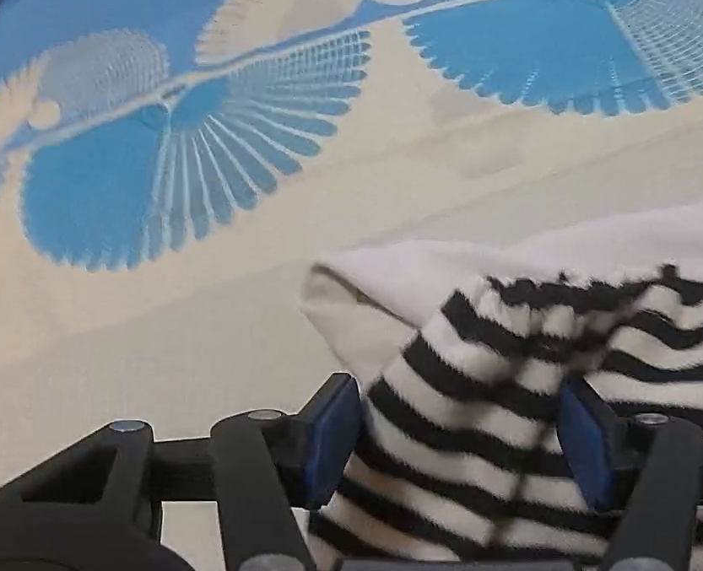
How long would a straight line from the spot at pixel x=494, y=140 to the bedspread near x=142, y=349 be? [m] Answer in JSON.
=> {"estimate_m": 0.210}
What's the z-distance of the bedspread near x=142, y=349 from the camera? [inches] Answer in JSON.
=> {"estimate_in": 11.9}
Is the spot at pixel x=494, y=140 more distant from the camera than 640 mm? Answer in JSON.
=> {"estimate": false}
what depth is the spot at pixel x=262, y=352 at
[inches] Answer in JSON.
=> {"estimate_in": 11.0}
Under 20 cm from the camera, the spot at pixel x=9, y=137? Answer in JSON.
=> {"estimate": false}
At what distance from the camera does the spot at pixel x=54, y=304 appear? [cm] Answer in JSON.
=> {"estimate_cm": 33.9}
